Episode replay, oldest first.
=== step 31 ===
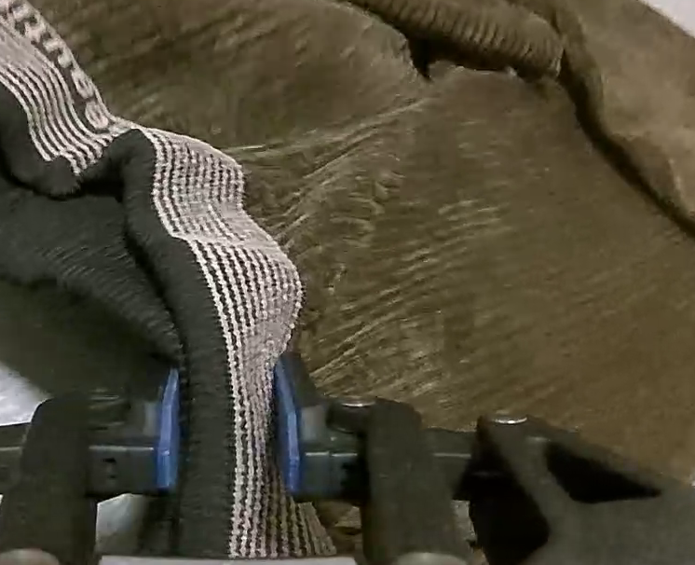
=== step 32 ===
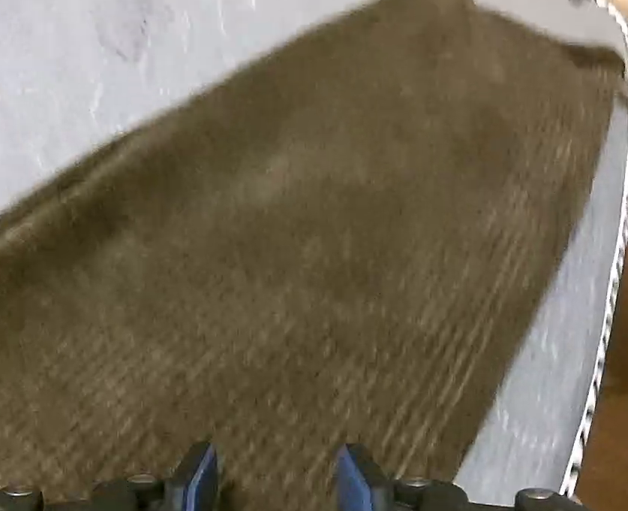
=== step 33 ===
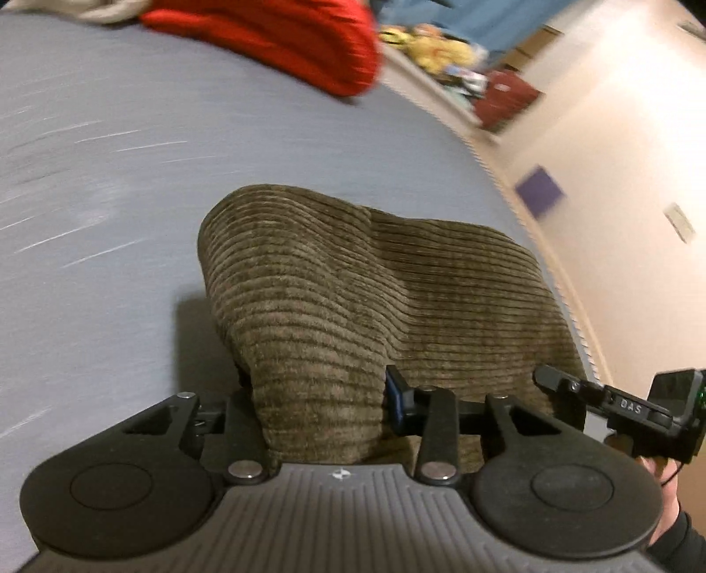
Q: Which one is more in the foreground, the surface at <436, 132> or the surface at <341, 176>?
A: Comparing the surface at <436, 132> with the surface at <341, 176>, the nearer to the camera is the surface at <341, 176>.
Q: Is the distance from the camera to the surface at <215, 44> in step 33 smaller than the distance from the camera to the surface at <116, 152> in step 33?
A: no
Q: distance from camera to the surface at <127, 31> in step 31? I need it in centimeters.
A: The distance between the lens and the surface at <127, 31> in step 31 is 24.0 cm.
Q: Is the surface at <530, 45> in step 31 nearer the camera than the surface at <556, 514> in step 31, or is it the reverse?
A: For the surface at <530, 45> in step 31 versus the surface at <556, 514> in step 31, closer to the camera is the surface at <556, 514> in step 31.
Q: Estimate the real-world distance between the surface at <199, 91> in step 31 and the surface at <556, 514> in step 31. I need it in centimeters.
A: The straight-line distance between the surface at <199, 91> in step 31 and the surface at <556, 514> in step 31 is 23.2 cm.
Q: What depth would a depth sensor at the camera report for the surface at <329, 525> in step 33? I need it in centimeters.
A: Measured from the camera, the surface at <329, 525> in step 33 is 4.7 cm away.
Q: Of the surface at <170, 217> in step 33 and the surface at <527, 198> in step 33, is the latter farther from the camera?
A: yes
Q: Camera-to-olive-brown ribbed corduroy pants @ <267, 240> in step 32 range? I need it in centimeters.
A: The olive-brown ribbed corduroy pants @ <267, 240> in step 32 has a depth from the camera of 28.6 cm.
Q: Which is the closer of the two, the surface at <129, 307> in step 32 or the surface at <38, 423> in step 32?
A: Of the surface at <129, 307> in step 32 and the surface at <38, 423> in step 32, the shallower in depth is the surface at <38, 423> in step 32.
